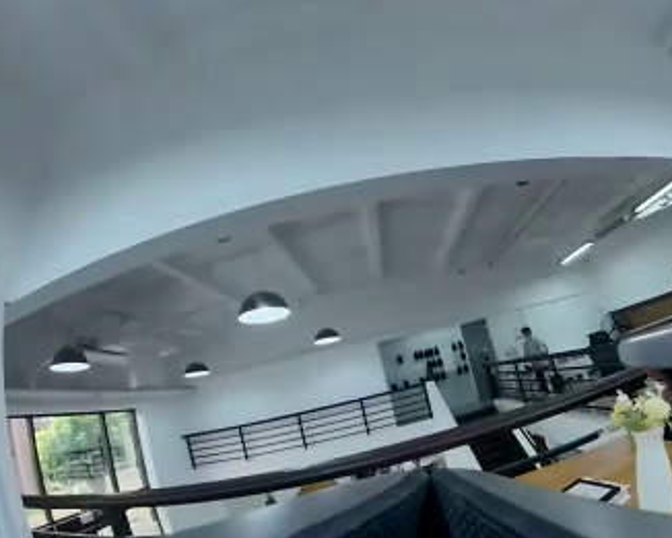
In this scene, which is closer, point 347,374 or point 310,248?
point 310,248

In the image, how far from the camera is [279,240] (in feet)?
16.988

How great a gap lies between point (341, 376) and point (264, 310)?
4.908 meters

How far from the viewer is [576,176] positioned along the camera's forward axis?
5.239ft

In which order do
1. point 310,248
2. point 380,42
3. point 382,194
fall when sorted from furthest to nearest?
point 310,248, point 380,42, point 382,194

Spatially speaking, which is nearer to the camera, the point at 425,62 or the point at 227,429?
the point at 425,62

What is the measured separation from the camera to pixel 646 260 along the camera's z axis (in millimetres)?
4852

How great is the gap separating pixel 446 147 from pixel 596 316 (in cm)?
834.4

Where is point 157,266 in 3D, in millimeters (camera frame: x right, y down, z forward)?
(-2658, -90, 4617)

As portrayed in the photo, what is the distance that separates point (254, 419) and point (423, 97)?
7951 mm

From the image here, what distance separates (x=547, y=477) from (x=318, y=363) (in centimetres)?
717.0

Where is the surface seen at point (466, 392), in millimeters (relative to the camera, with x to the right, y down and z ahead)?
(3281, 3165, 7038)

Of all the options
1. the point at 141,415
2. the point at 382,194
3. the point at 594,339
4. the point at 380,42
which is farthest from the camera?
the point at 141,415

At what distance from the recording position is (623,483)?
55.5cm

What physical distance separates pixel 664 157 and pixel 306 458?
835.9 centimetres

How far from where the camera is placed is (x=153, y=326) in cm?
638.5

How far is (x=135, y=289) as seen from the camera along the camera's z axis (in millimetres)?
5314

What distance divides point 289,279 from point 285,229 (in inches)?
70.50

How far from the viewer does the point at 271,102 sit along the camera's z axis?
1.847 meters

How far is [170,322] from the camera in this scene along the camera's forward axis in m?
6.763

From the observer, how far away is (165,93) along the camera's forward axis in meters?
2.066

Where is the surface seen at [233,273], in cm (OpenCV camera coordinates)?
(-184.9, 5.0, 579.1)

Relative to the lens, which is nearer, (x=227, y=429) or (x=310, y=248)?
(x=310, y=248)
